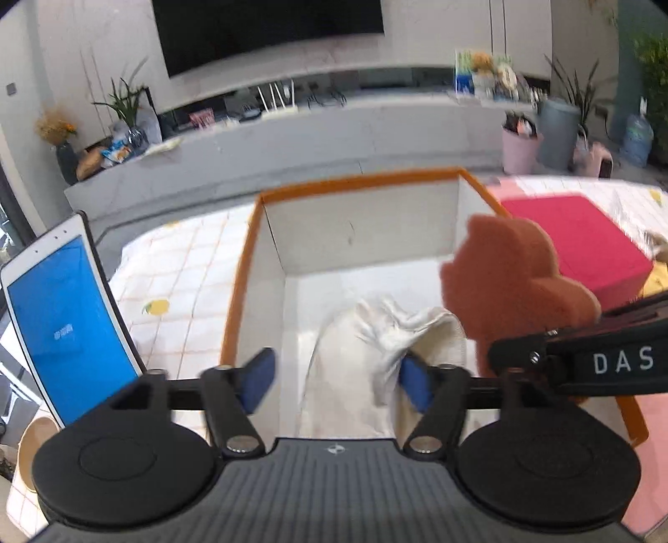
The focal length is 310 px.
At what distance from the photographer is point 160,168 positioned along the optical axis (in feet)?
4.962

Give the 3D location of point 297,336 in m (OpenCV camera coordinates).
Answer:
(-0.037, 0.056, 0.300)

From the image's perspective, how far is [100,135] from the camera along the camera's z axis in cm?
151.5

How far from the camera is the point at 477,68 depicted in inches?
53.24

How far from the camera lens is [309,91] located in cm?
151.1

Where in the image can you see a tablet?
[62, 326]

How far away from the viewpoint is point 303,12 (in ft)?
3.717

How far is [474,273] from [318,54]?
1733 mm

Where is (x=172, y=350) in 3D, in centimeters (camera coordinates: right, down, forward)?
(-17.7, 7.7, 30.0)

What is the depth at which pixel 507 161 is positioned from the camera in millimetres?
1296

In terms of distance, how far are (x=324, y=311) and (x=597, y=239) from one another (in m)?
0.272

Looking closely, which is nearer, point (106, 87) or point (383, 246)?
point (383, 246)

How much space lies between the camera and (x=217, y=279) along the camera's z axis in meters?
0.373

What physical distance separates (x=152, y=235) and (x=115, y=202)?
5.328 feet

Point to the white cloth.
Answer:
(375, 338)

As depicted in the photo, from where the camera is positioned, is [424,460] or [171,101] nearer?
[424,460]

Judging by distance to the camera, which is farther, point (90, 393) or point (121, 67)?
point (121, 67)

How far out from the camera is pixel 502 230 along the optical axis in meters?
0.140

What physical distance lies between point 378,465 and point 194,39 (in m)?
1.873
